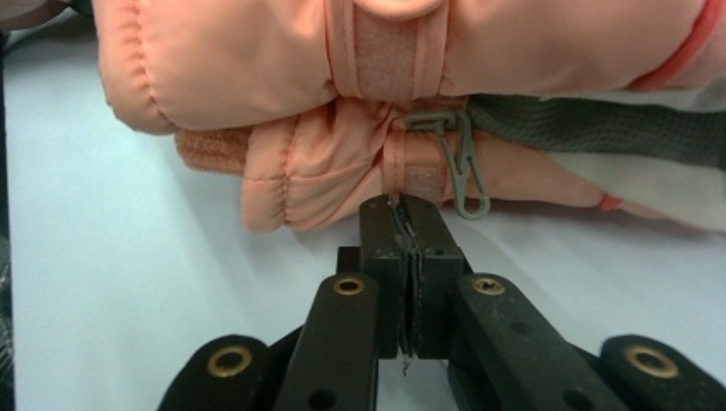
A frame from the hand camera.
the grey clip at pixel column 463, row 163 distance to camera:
127 millimetres
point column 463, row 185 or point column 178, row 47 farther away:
point column 463, row 185
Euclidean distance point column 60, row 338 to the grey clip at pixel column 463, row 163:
155 millimetres
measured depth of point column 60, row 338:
132 millimetres
